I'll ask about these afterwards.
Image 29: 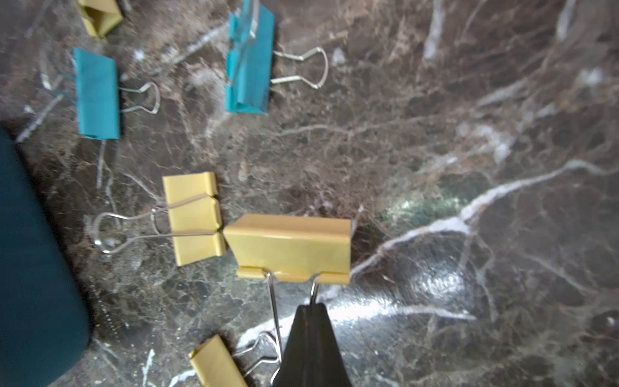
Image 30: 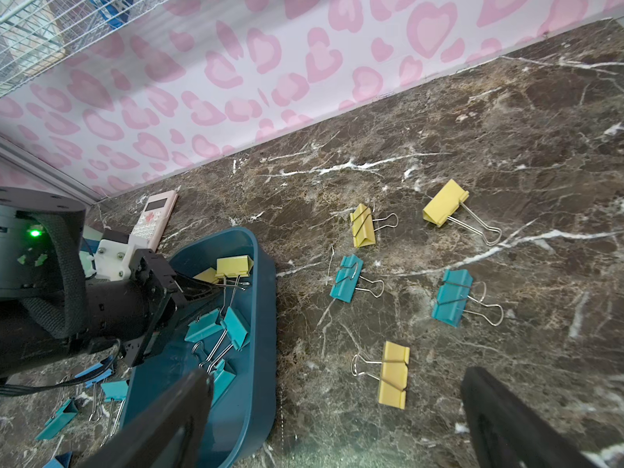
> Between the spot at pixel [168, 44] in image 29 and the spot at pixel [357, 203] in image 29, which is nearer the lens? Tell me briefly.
The spot at pixel [357, 203] in image 29.
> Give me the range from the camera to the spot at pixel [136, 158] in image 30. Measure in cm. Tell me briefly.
Around 66.7 centimeters.
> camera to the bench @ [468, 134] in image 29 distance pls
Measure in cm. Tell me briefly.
It's roughly 10.9 centimeters from the lens.
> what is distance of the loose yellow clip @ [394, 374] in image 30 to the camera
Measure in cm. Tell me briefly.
The loose yellow clip @ [394, 374] in image 30 sits about 24.3 centimeters away.
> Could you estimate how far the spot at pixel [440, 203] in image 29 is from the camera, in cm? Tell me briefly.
Roughly 11.4 centimeters.
